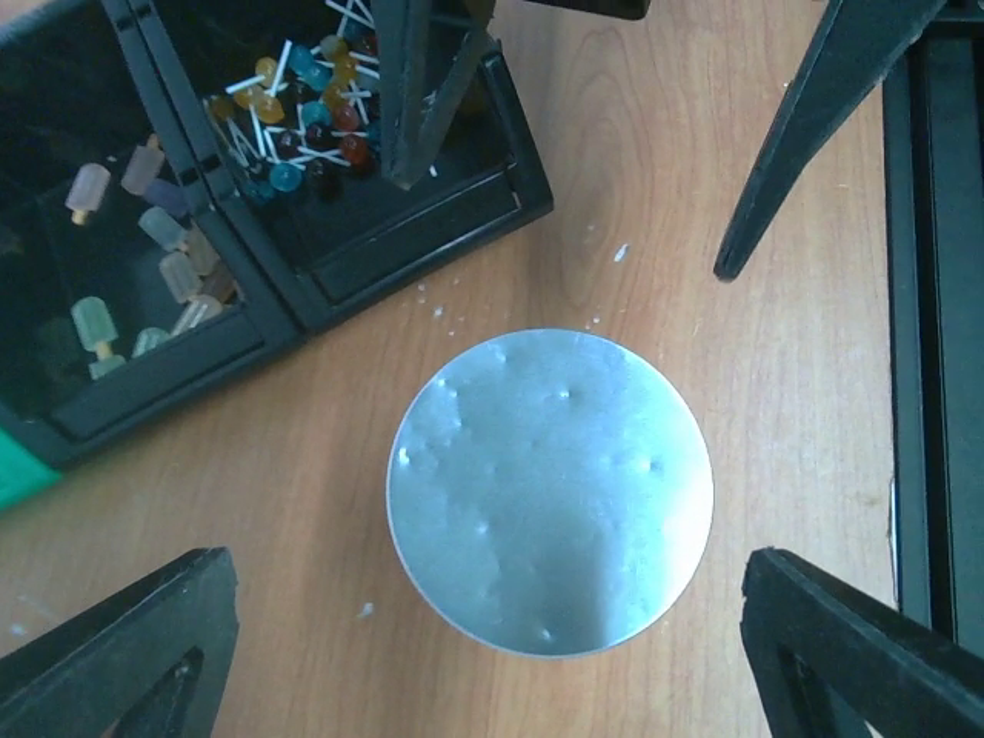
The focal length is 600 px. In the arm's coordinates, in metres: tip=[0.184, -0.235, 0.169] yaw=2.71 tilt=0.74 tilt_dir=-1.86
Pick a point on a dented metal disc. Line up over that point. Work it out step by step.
Dented metal disc: pixel (551, 491)
Where the gripper would land: (519, 578)
Offset right in the image ≈ 0.008 m
Offset up in the image ≈ 0.021 m
Image right, in the arm's axes = (cos(yaw), sin(yaw)) = (cos(2.71), sin(2.71)) = (-0.908, 0.418)
Image up, in the arm's axes = (-sin(yaw), cos(yaw)) = (-0.418, -0.908)
Move = offset right × image right + offset up × image up = 0.008 × (-0.908, 0.418) + 0.021 × (-0.418, -0.908) = (-0.016, -0.016) m
Goal = tip + move = (0.184, -0.235) + (-0.016, -0.016) = (0.168, -0.251) m
Distance to move = √((-0.016)² + (-0.016)²) = 0.023 m
Lined up to begin with (within 0.02 m)? 0.023 ≥ 0.02, so no
